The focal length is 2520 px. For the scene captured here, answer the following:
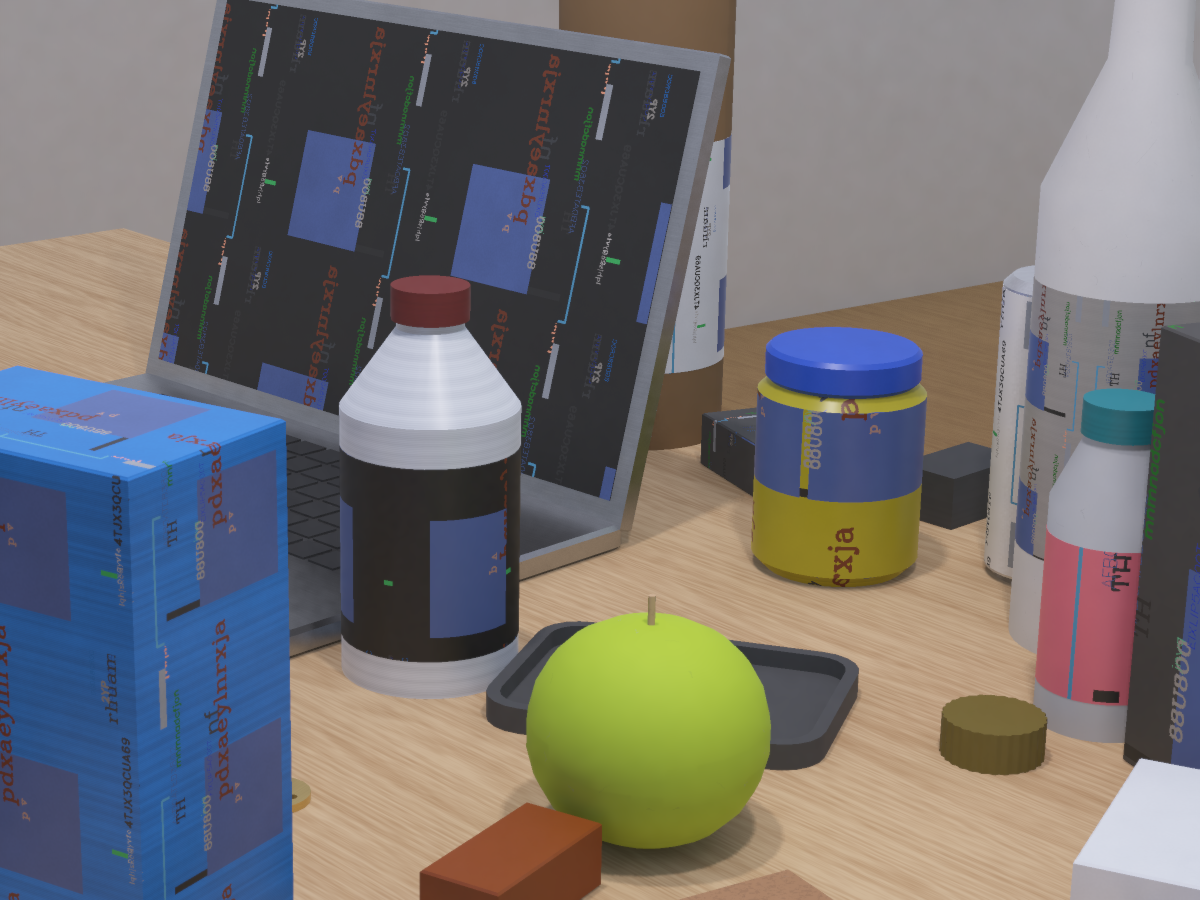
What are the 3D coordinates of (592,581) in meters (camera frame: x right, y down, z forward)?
(-0.003, 0.057, 1.090)

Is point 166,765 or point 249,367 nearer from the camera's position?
point 166,765

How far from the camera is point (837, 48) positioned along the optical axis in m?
4.120

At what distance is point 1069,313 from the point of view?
3.196 ft

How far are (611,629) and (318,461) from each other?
403mm

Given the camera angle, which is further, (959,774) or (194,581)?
(959,774)

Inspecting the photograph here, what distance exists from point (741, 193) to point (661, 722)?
331.3 centimetres

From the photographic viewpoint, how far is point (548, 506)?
1.148 meters

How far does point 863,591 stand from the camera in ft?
3.559

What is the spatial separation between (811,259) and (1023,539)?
320.8cm

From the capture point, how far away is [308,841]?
84.3 cm

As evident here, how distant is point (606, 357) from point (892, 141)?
10.447 feet

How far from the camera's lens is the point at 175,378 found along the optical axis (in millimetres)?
1335

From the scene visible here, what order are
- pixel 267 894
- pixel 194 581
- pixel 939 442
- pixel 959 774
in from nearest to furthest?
pixel 194 581 → pixel 267 894 → pixel 959 774 → pixel 939 442

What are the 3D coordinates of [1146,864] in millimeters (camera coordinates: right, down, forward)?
(170, 129, 787)

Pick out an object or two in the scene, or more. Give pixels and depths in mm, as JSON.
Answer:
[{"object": "jar", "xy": [839, 456], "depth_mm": 1066}]

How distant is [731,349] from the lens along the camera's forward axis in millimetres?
3998

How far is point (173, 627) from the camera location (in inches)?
26.37
